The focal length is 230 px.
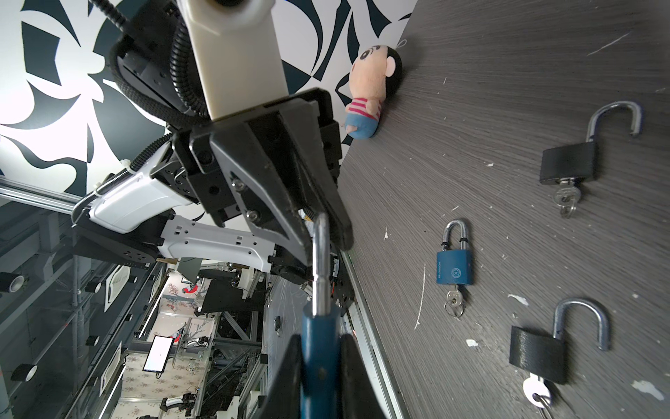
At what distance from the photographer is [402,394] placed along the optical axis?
286 mm

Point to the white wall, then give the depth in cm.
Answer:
(54, 116), 55.8 cm

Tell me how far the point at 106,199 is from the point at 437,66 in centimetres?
54.4

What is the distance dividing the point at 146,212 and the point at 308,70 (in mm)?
496

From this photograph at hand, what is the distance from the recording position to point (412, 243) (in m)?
0.338

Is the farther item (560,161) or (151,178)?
(151,178)

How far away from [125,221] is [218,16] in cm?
36.5

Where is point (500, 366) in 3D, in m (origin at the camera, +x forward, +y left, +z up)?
(0.205, -0.159, -0.127)

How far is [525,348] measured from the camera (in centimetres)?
18.2

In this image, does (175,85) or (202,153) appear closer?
(202,153)

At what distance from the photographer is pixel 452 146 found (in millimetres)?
321

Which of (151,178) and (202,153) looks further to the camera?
(151,178)

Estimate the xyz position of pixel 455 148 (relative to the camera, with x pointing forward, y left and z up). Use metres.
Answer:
(0.314, -0.183, 0.080)

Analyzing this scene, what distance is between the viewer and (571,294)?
6.98 inches

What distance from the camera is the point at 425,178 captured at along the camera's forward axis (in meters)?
0.349

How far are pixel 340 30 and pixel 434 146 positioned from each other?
1.388ft

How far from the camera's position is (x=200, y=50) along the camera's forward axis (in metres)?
0.111

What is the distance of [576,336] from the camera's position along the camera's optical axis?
16.9 cm
